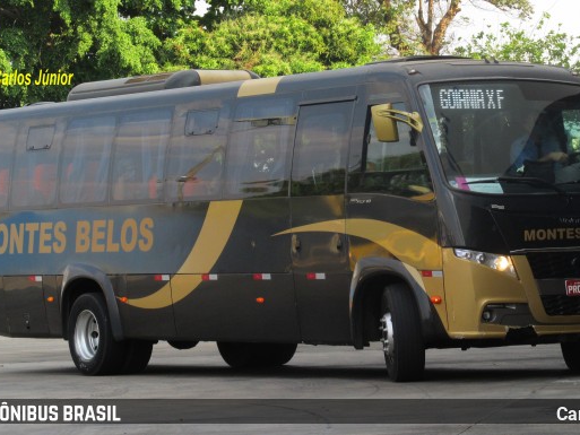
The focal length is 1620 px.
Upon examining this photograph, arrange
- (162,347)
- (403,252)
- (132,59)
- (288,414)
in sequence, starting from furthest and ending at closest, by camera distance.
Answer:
(132,59) > (162,347) > (403,252) > (288,414)

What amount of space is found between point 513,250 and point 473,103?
148cm

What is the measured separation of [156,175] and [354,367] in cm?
300

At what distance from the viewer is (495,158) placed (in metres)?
14.2

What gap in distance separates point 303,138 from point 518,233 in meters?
2.77

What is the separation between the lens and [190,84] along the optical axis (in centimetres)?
1816

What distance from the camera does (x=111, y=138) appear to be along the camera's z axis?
18.4 metres

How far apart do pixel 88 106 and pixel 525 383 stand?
7.16 metres

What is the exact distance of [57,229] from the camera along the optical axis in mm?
18865

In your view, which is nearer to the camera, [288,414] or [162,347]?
[288,414]

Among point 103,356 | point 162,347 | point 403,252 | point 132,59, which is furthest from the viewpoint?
point 132,59

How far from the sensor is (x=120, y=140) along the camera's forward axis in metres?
18.2

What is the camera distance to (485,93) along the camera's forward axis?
14.6m

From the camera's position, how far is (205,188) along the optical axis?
16888mm

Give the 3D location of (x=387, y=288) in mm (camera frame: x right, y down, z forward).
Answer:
(872, 639, 14529)

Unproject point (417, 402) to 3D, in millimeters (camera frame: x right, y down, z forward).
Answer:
(977, 1419, 12395)

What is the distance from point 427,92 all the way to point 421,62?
0.53 meters

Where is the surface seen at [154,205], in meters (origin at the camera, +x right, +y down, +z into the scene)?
(-1.47, -0.13, 17.54)

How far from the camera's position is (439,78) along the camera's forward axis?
47.7ft

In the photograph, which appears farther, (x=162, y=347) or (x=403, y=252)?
(x=162, y=347)

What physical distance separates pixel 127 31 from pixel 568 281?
32417 millimetres

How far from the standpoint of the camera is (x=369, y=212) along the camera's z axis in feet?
48.3
